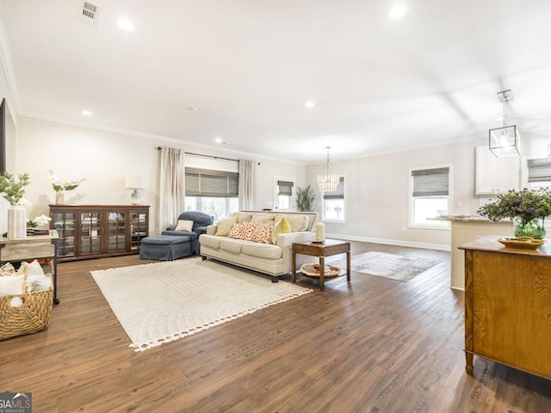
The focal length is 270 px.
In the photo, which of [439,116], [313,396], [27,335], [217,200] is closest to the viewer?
[313,396]

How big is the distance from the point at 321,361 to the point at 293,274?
1.90m

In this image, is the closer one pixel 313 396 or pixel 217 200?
pixel 313 396

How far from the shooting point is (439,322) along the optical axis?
254 centimetres

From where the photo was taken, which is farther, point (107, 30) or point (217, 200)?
point (217, 200)

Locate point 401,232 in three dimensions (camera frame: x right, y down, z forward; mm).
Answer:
(3396, 705, 7265)

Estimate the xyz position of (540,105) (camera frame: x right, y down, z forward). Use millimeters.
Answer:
(4115, -1561, 4143)

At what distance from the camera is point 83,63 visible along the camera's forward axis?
10.2ft

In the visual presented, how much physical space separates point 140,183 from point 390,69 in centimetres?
532

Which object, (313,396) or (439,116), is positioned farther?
(439,116)

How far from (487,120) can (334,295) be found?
4452 millimetres

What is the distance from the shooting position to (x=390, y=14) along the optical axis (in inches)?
87.2

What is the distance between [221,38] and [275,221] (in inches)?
108

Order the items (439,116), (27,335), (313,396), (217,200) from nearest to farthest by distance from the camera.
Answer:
1. (313,396)
2. (27,335)
3. (439,116)
4. (217,200)

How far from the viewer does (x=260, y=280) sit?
3803 mm

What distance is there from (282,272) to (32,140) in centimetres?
503

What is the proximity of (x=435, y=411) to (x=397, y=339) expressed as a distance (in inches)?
32.1

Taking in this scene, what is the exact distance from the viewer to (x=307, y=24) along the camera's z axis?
238 cm

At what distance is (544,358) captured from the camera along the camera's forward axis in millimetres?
1490

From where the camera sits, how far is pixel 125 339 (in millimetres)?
2196

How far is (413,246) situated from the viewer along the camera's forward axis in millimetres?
6949

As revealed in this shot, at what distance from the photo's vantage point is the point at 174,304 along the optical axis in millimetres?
2913

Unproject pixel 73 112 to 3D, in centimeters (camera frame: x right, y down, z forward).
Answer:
(-356, -165, 484)
